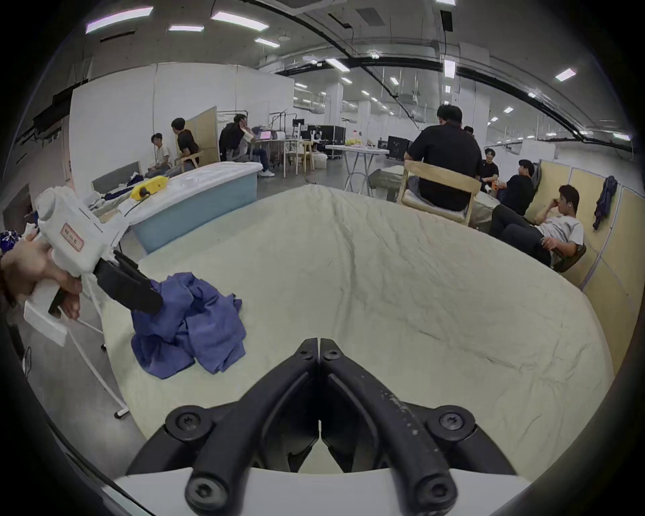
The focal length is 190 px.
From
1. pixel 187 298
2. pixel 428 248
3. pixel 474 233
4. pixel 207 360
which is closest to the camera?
pixel 207 360

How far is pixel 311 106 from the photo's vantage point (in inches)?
235.23

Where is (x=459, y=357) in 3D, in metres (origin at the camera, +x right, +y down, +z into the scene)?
(0.248, 0.178, 0.256)

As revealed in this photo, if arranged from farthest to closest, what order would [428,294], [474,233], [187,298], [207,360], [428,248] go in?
[474,233] > [428,248] > [428,294] > [187,298] > [207,360]

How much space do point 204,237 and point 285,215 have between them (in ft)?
0.977

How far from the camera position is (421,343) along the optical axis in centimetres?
28.8

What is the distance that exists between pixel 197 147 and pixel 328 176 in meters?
2.528

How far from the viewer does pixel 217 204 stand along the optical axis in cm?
63.2

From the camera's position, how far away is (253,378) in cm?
23.2

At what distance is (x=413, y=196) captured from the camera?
1.211 meters

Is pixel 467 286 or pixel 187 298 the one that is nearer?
pixel 187 298

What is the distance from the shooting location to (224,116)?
2.898 metres

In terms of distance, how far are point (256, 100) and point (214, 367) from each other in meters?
6.215

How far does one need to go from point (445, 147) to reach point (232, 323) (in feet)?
4.508

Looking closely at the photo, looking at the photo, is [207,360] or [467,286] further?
[467,286]

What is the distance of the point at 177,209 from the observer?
0.485m

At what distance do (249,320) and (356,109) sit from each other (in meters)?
8.320

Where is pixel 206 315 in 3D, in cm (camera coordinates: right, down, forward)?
(-18.6, 9.1, 26.1)

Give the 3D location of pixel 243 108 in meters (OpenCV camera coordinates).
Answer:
(-2.123, -4.028, 3.765)

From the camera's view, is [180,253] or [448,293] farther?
[180,253]

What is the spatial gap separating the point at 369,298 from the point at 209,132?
3.411 m

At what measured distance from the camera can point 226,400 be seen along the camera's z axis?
198 millimetres

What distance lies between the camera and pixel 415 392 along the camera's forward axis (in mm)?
218
